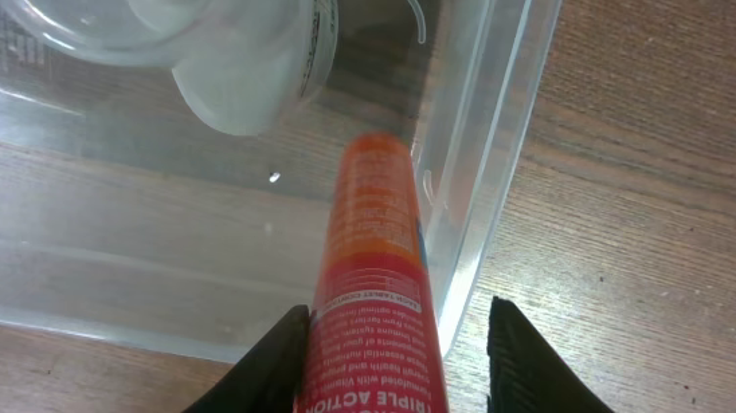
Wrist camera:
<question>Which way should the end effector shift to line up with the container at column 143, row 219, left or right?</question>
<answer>For alignment with the container at column 143, row 219, the direction of travel is left.</answer>
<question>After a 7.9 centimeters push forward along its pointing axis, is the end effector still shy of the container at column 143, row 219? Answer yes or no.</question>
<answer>Yes.</answer>
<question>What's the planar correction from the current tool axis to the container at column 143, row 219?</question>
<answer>To line the gripper up with the container at column 143, row 219 in its own frame, it should move 12.0 centimeters to the left and 4.1 centimeters down.</answer>
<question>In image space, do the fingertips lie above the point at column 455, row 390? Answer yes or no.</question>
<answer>Yes.</answer>
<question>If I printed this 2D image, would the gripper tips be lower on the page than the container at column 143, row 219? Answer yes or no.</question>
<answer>Yes.</answer>
